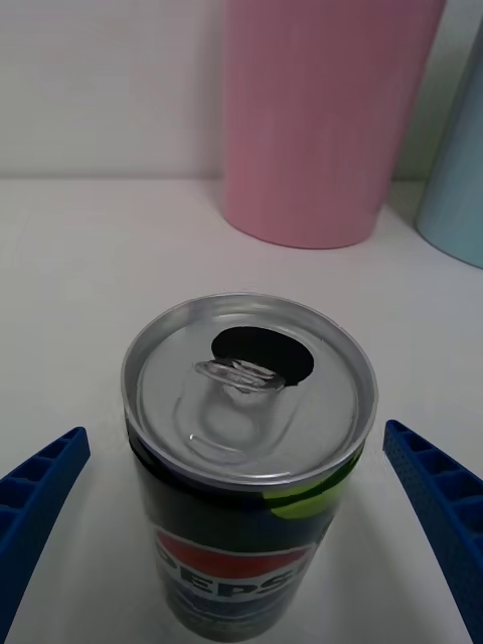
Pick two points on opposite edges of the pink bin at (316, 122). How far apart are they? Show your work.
True size ≈ 13.7 cm
Edge pixels: (225, 123), (406, 124)
Apparent size = √((406 − 225)² + (124 − 123)²) = 181 px
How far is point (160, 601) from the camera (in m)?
0.136
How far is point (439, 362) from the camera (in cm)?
23.5
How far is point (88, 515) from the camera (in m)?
0.156
